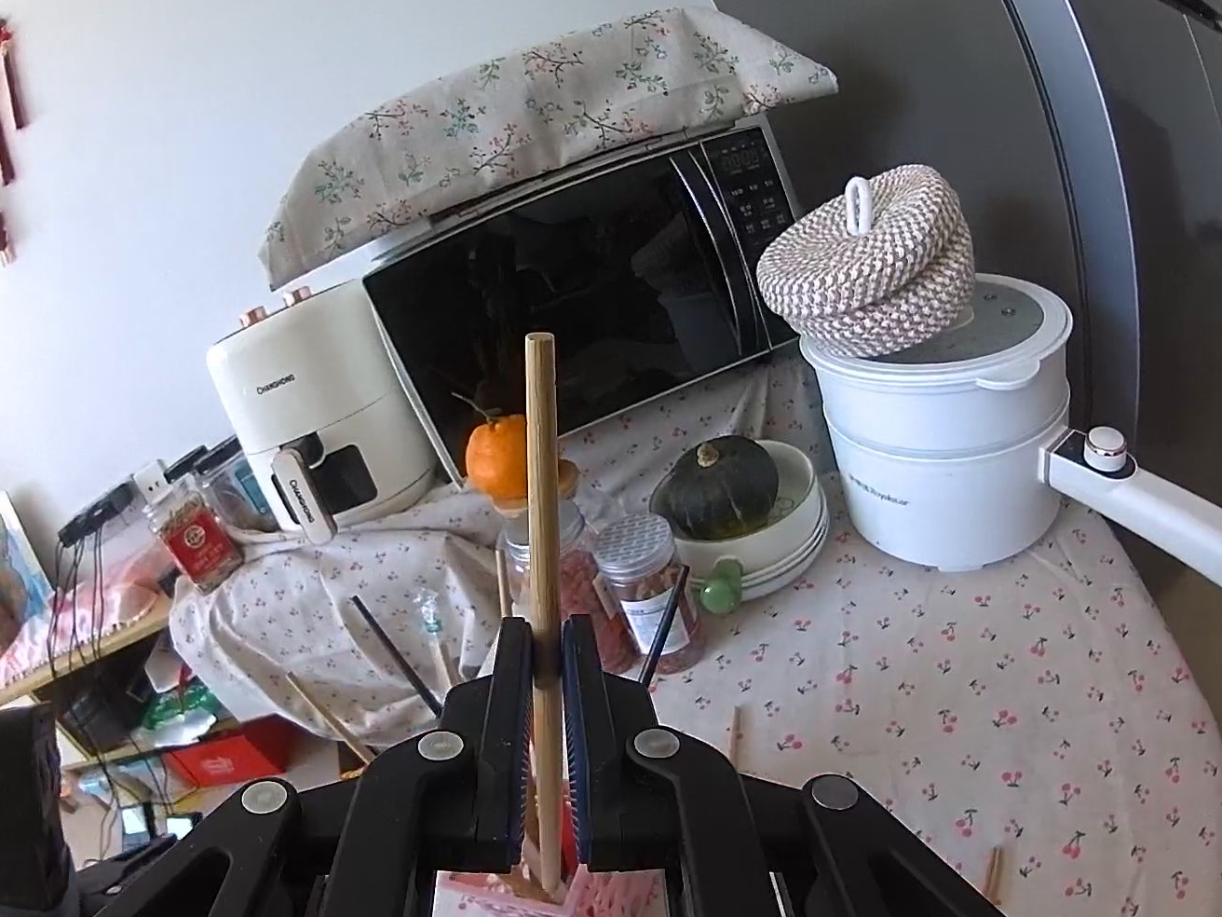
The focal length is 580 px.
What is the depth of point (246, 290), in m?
0.808
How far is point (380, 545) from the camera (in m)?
0.659
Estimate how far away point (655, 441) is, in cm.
65.2
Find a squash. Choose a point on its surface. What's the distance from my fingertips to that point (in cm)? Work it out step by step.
Where the fingertips would meet: pixel (554, 645), depth ≈ 12.9 cm
Squash: pixel (719, 493), depth ≈ 44.8 cm
Forward = object depth - fingertip depth = 44.8 - 12.9 = 31.9 cm
Right of the fingertips ≈ 13.5 cm
Down from the fingertips ≈ -3.2 cm
Straight-line distance = sqrt(forward^2 + right^2 + down^2) = sqrt(31.9^2 + 13.5^2 + (-3.2)^2) = 34.8 cm
